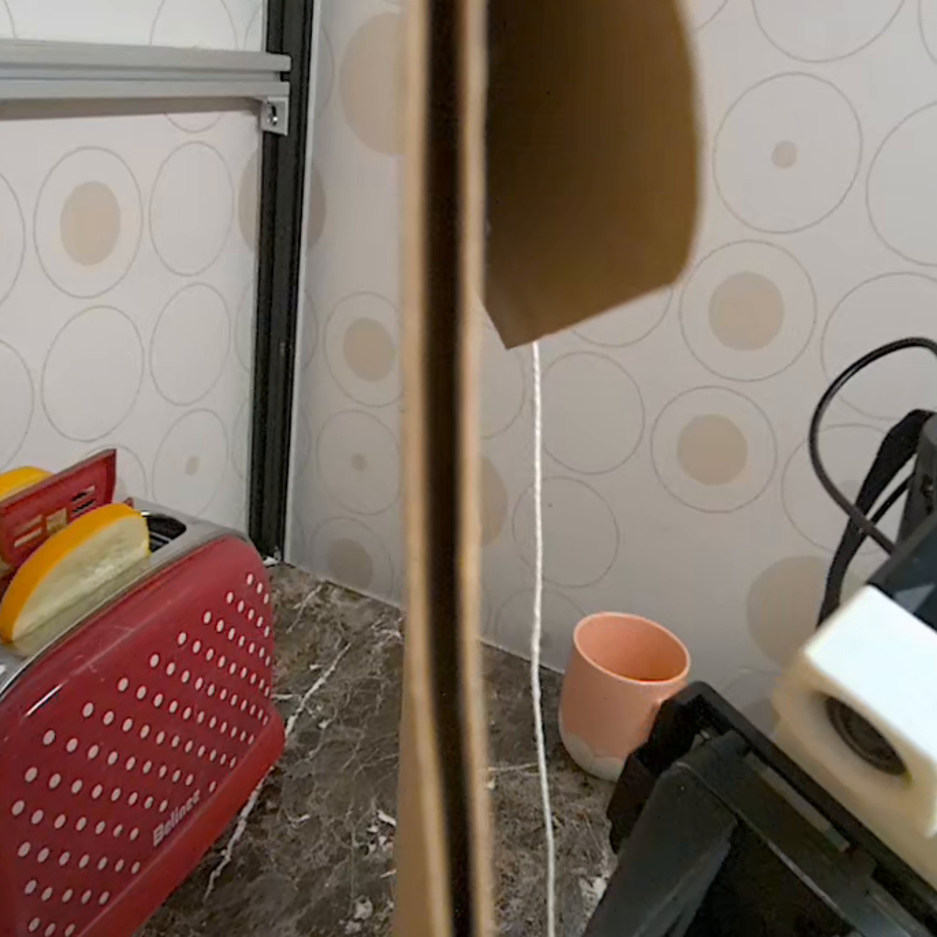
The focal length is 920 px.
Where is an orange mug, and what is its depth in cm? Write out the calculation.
Pixel: (625, 670)
Edges: (565, 748), (653, 622)
Size in the image = sqrt((653 - 565)^2 + (748 - 622)^2) = 154 px
Real size: about 11.4 cm
Depth = focal length * real size / size in the image = 920 * 11.4 / 154 = 68.1 cm
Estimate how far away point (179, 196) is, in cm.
76.7
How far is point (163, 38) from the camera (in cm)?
70.7
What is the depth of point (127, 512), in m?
0.509
